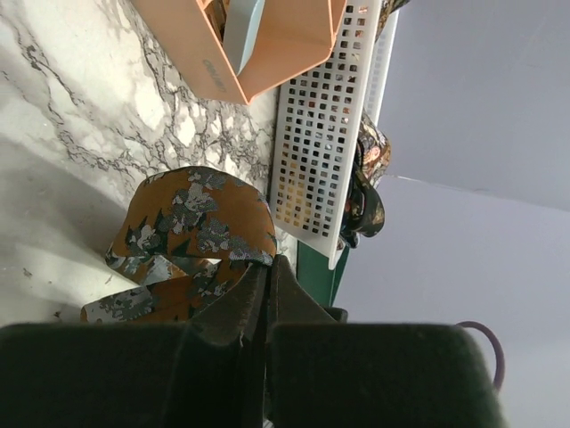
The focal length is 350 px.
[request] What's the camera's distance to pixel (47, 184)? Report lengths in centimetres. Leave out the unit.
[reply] 16.2
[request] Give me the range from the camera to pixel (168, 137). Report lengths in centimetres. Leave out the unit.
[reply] 24.1
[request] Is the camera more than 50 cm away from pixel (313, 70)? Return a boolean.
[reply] false
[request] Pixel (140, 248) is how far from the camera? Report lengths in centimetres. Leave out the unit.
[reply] 14.5
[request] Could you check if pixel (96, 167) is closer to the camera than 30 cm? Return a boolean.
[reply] true
